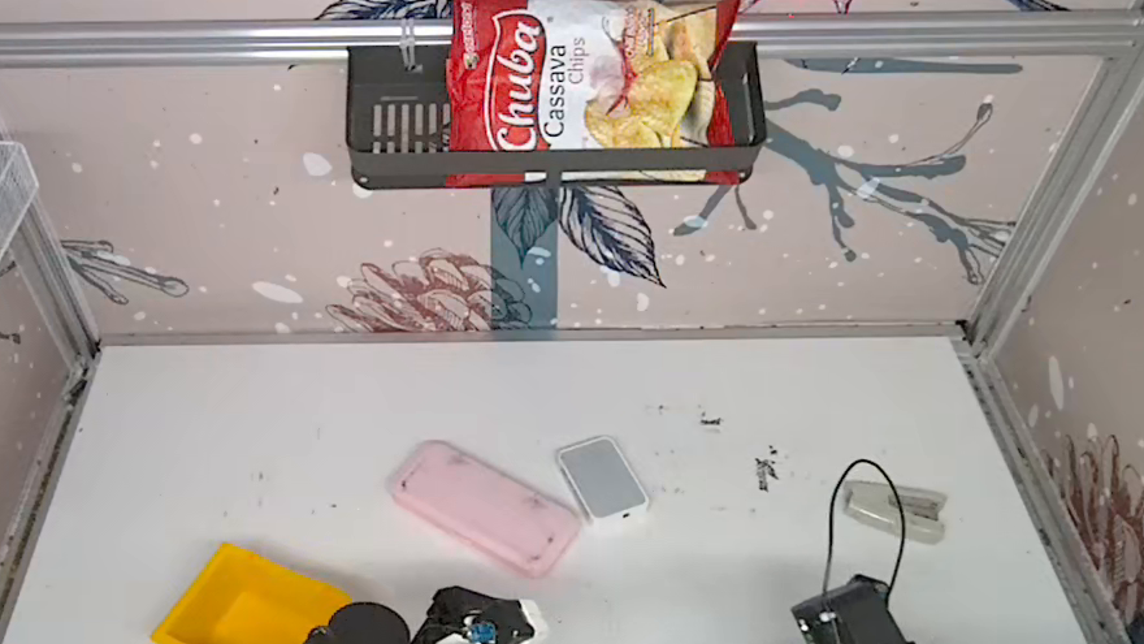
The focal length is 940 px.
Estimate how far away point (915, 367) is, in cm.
121.9
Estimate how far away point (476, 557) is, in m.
1.013
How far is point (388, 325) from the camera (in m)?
1.267
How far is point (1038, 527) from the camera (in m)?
1.063
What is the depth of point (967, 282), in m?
1.224
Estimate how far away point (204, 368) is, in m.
1.223
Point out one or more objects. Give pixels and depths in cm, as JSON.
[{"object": "small grey white box", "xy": [603, 484], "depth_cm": 106.2}]
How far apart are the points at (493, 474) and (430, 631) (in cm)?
35.5
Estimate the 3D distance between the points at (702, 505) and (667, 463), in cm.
7.3
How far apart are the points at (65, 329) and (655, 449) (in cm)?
76.7
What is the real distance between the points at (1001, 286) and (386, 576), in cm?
85.2
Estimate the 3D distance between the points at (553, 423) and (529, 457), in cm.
6.6
